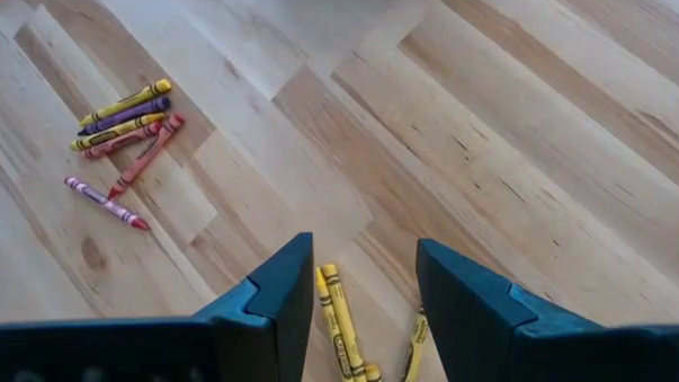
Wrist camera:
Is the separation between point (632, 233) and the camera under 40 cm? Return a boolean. True
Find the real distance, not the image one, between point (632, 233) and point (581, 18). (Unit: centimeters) Looks like 13.8 cm.
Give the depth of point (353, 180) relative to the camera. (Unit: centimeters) Looks like 25.8 cm.
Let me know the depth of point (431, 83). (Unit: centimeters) 25.0 cm, roughly.
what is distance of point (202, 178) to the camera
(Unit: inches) It's roughly 11.3 in from the lens.
